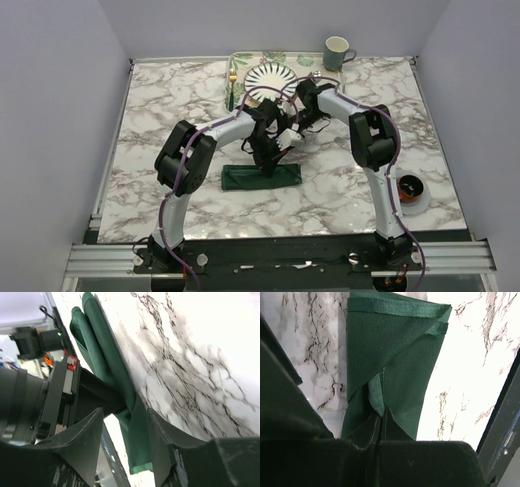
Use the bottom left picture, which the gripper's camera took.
Compared with the fingertips, the napkin at (108, 365) sits off to the side by 2.3 centimeters to the left.
The fingertips would come level with the napkin at (108, 365) after a forward move of 8.0 centimeters.
